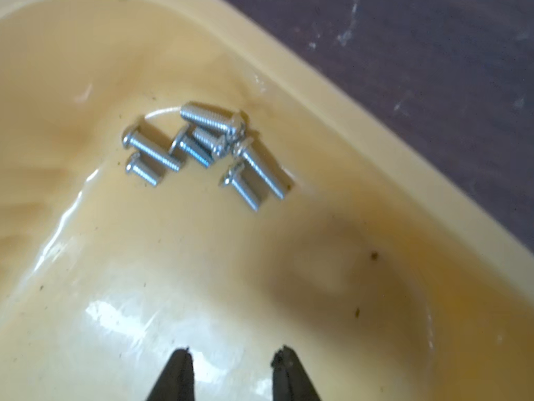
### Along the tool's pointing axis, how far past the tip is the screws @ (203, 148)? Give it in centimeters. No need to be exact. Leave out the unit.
5

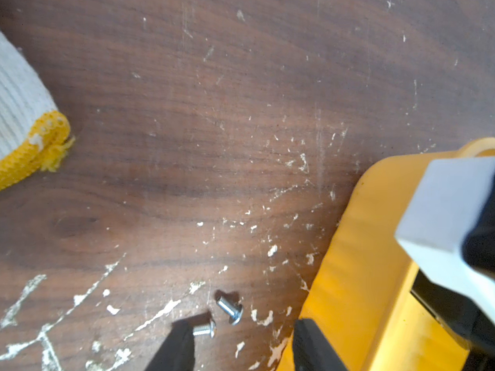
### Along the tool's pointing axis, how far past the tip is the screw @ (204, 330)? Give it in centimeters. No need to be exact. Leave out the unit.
4

